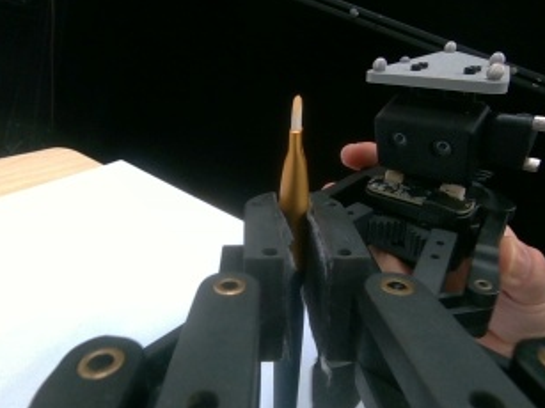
[request] whats closer to the camera the spot at pixel (203,396) or the spot at pixel (347,345)
[reply] The spot at pixel (203,396).
[request] whats closer to the camera the paintbrush at (293,171) or the spot at pixel (394,211)
[reply] The paintbrush at (293,171).
[request] whats closer to the camera the spot at pixel (290,93) or the spot at pixel (153,190)
[reply] The spot at pixel (153,190).
[request] whats closer to the camera the spot at pixel (354,247) or the spot at pixel (460,70)
[reply] The spot at pixel (354,247).
[request] How far is it from the paintbrush at (293,171) over to the spot at pixel (153,190)?
[reply] Around 0.443 m.
